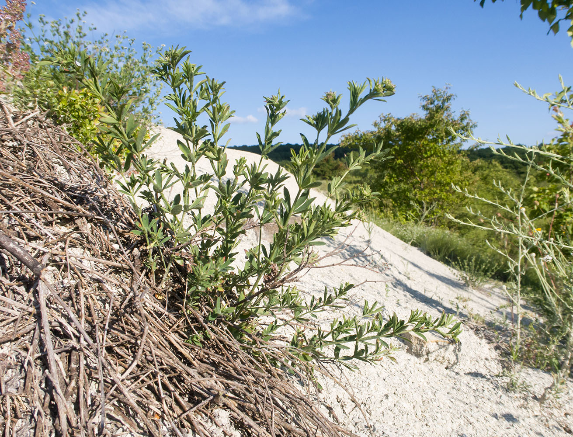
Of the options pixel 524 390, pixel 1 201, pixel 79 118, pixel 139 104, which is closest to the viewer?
pixel 1 201

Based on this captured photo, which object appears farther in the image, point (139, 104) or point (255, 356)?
point (139, 104)

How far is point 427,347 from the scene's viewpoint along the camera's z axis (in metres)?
2.56

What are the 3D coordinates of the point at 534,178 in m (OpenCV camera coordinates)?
(9.03, -1.44, 12.27)

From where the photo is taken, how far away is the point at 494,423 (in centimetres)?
202

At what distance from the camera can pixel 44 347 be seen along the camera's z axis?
4.03 ft

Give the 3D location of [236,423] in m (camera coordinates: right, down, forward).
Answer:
(-0.21, 0.87, 1.43)

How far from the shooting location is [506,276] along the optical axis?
642 centimetres

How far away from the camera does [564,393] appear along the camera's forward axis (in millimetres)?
2445

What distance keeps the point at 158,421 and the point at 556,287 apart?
13.8 feet

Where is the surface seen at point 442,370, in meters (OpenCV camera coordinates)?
(1.17, 1.14, 2.53)

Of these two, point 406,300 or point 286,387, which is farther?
point 406,300

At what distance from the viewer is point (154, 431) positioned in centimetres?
117

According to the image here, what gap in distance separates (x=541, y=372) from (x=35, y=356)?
340cm

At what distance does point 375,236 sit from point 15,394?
5.48 m

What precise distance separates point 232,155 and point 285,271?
20.8 feet

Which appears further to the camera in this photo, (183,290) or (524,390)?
(524,390)

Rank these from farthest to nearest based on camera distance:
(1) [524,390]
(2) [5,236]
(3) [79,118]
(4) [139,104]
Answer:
1. (4) [139,104]
2. (3) [79,118]
3. (1) [524,390]
4. (2) [5,236]

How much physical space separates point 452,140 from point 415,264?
805 cm

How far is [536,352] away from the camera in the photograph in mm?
2902

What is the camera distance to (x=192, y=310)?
144 centimetres

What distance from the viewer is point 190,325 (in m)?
1.45

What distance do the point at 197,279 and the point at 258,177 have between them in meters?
0.47
